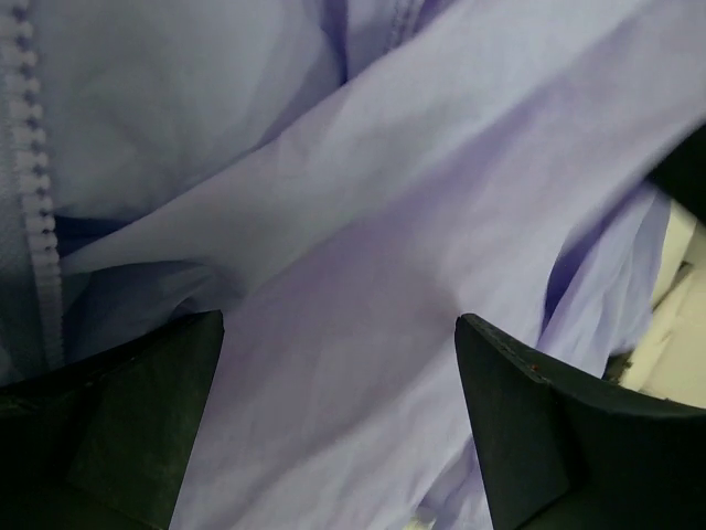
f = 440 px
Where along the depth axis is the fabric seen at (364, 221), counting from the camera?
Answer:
15.9 centimetres
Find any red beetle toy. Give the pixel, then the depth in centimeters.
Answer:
I can't tell, because I don't see any red beetle toy.
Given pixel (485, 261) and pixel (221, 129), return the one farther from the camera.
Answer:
pixel (485, 261)
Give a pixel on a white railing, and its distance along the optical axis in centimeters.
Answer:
This photo doesn't show any white railing.
